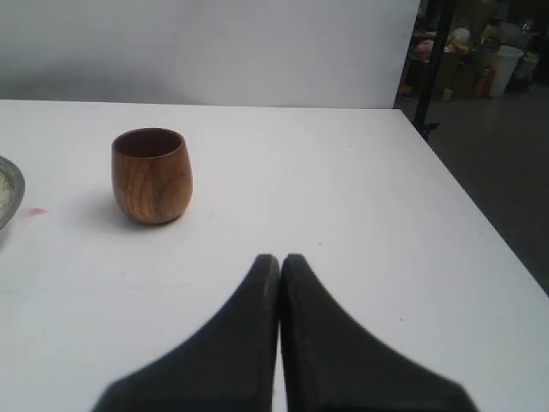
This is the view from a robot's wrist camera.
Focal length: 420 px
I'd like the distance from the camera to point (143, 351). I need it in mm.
308
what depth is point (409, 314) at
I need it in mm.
358
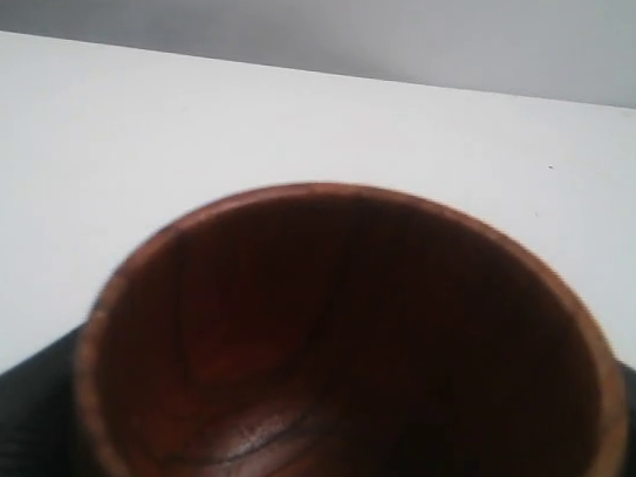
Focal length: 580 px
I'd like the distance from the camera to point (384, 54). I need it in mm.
386
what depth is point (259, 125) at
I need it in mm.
304
